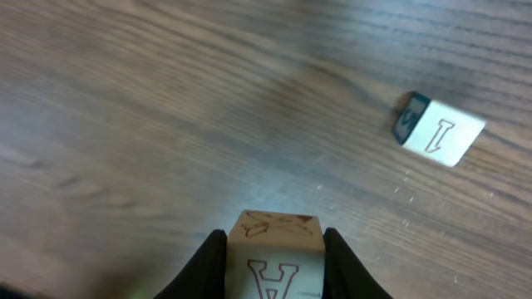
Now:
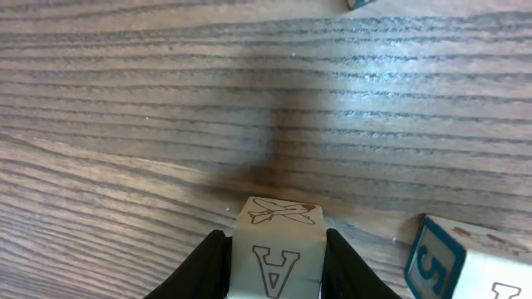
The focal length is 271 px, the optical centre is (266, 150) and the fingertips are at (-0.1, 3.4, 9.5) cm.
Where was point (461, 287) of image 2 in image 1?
[422, 122]
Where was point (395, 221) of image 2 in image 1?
[395, 94]
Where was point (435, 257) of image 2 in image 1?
[413, 111]
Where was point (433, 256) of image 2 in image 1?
[412, 111]
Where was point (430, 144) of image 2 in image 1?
[432, 43]
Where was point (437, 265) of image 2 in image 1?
[413, 114]
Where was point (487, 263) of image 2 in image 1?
[440, 108]
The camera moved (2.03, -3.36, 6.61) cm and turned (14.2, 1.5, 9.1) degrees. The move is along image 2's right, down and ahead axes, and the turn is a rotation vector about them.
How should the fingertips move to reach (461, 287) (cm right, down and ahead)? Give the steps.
Same point in image 1: (422, 122)
Lens distortion: small
With the camera's turn undone = (422, 122) rotated by (-14.2, -1.5, -9.1) degrees = (411, 166)
Parallax in y = 166 − 287 = -121 px
Pixels from centre = 166 − 150 = 16 px
Depth = (focal length × move down − pixels from centre × move ahead) ÷ parallax = (271 × (-3.36) − 16 × 6.61) ÷ (-121) = (-910.56 − 105.76) ÷ (-121) = -1016.32 ÷ (-121) = 8.4 cm
Right of the camera = (x − centre x) × depth ÷ focal length = (461 − 266) × 8.4 ÷ 271 = 6.0 cm
Down from the camera = (y − centre y) × depth ÷ focal length = (287 − 150) × 8.4 ÷ 271 = 4.2 cm
Offset = (right, down, depth) − fingertips = (6.0, 4.2, 8.4) − (-0.1, 3.4, 9.5) = (6.1, 0.8, -1.1) cm
Would the fingertips close on that exact spot? no
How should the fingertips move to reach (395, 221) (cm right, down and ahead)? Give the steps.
Same point in image 1: (395, 94)
Lens distortion: small
With the camera's turn undone = (395, 94) rotated by (-14.2, -1.5, -9.1) degrees = (378, 144)
Parallax in y = 144 − 221 = -77 px
Pixels from centre = 144 − 150 = -6 px
Depth = (focal length × move down − pixels from centre × move ahead) ÷ parallax = (271 × (-3.36) − (-6) × 6.61) ÷ (-77) = (-910.56 − (-39.66)) ÷ (-77) = -870.9 ÷ (-77) = 11.3 cm
Right of the camera = (x − centre x) × depth ÷ focal length = (395 − 266) × 11.3 ÷ 271 = 5.4 cm
Down from the camera = (y − centre y) × depth ÷ focal length = (221 − 150) × 11.3 ÷ 271 = 3.0 cm
Offset = (right, down, depth) − fingertips = (5.4, 3.0, 11.3) − (-0.1, 3.4, 9.5) = (5.5, -0.4, 1.8) cm
Would the fingertips close on that exact spot? no
